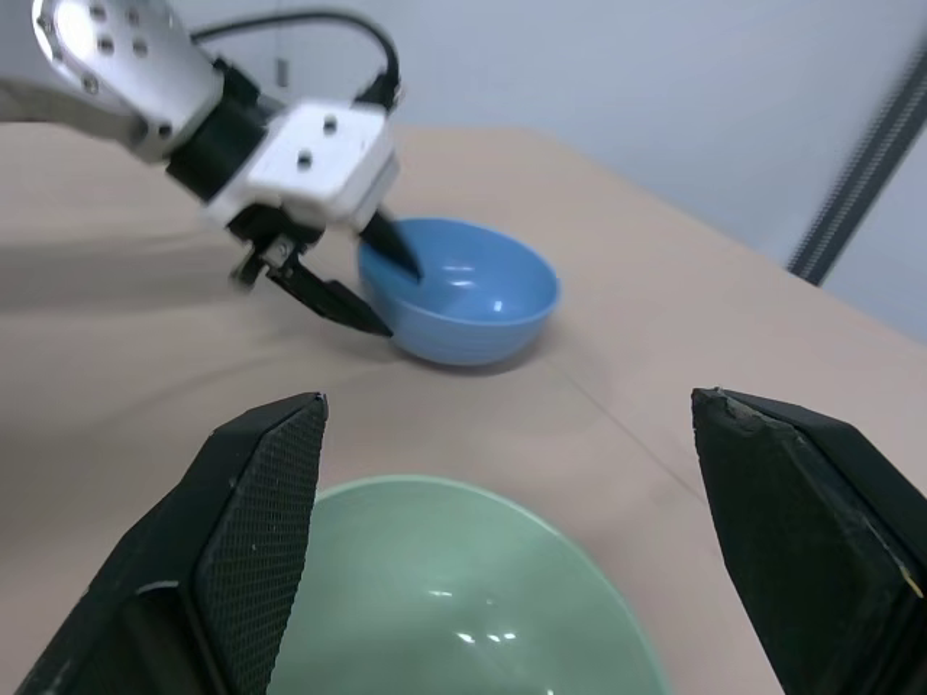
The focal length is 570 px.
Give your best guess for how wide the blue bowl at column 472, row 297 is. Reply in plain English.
Maybe 11 centimeters.

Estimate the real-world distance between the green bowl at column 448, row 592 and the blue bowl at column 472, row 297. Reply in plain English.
Roughly 22 centimeters.

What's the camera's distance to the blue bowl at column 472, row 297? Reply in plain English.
Estimated at 40 centimeters.

